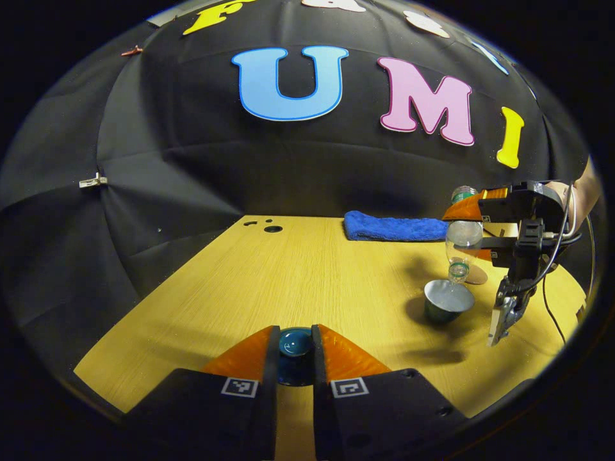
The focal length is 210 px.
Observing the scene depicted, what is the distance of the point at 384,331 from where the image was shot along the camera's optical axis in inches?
9.08

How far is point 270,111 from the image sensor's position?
0.476 metres

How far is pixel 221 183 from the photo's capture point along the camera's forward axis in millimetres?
629

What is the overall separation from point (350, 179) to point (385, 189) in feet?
0.389

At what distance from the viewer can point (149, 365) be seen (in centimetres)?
13.1

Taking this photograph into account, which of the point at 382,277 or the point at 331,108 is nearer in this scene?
the point at 382,277

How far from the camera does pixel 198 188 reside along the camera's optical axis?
63.0cm

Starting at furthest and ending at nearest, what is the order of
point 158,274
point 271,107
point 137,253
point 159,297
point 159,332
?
point 158,274 → point 137,253 → point 271,107 → point 159,297 → point 159,332

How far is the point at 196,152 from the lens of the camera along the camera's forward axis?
559mm

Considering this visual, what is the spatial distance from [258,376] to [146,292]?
2.499 feet

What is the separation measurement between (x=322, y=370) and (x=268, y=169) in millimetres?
610

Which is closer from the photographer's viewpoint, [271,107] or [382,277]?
[382,277]

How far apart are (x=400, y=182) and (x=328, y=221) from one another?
28.1 cm

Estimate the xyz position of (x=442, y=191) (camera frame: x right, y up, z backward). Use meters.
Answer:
(0.468, 0.154, -0.587)

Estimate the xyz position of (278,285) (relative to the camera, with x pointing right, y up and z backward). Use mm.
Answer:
(-49, -107, -337)

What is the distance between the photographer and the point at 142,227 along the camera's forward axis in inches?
21.35

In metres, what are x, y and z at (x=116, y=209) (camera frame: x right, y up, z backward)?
(-0.616, 0.089, -0.448)

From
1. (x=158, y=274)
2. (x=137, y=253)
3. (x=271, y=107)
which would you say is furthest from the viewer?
(x=158, y=274)

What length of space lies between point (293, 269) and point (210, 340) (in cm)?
22.5

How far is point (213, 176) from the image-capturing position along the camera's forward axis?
0.613 metres

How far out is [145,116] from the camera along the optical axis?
0.427m

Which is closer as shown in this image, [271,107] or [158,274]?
[271,107]

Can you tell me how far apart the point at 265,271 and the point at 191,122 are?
0.575 m
